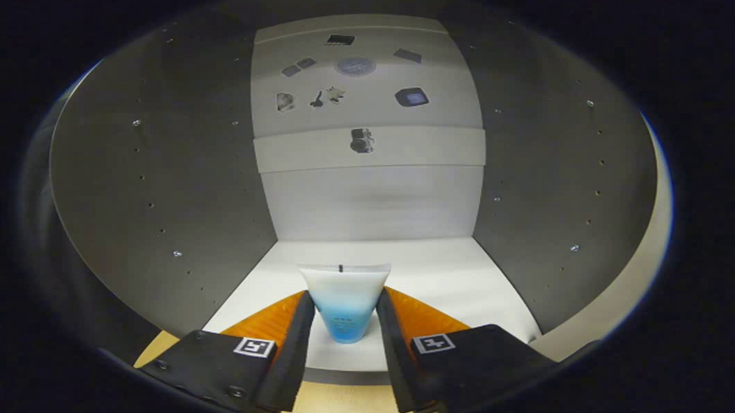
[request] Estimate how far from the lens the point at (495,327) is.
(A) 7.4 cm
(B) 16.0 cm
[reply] A
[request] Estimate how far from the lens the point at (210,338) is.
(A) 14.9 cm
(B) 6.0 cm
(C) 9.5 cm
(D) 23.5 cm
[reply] B
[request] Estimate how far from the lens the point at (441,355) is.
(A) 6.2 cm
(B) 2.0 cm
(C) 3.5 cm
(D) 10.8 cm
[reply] A
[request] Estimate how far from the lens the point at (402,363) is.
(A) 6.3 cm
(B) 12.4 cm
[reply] A
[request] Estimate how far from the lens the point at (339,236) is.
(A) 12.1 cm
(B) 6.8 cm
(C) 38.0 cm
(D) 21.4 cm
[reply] C
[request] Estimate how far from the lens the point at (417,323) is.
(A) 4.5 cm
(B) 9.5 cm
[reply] B
